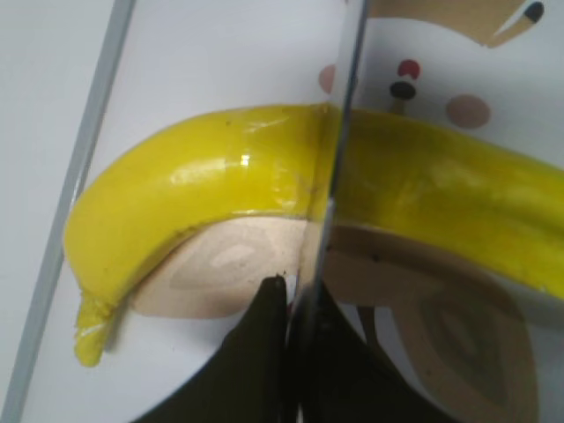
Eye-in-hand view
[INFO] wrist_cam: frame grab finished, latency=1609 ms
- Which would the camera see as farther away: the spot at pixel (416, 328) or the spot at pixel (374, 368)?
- The spot at pixel (416, 328)
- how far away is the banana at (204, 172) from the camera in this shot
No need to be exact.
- Approx. 10 centimetres
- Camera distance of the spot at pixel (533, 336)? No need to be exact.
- Approx. 13 centimetres
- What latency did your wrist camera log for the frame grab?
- The logged latency was 1609 ms.
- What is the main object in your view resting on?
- A pale surface with cartoon prints
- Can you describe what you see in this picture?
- A shiny yellow banana, probably a toy, lies on a pale surface printed with brown and pink cartoon shapes, with a dark, blurry gripper part and a glossy strip in front of it.
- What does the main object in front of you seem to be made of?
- Glossy plastic, by the look of it
